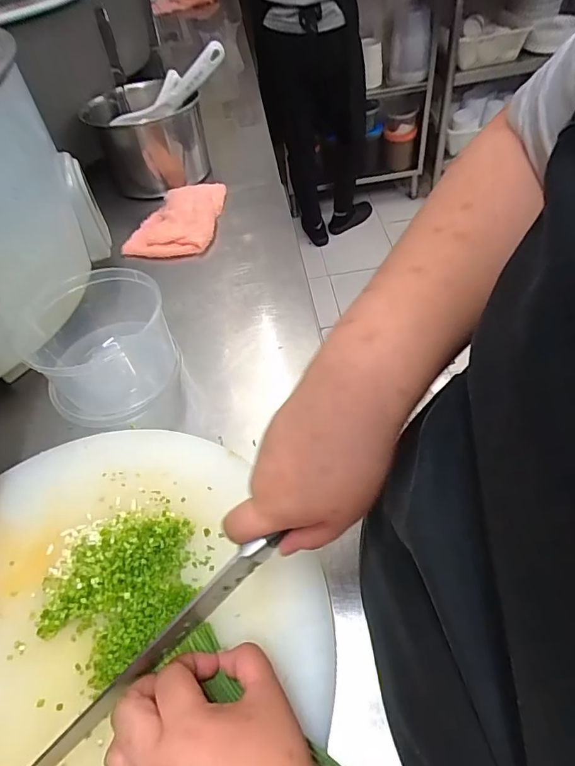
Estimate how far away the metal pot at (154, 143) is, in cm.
79.1
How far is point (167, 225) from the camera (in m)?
0.686
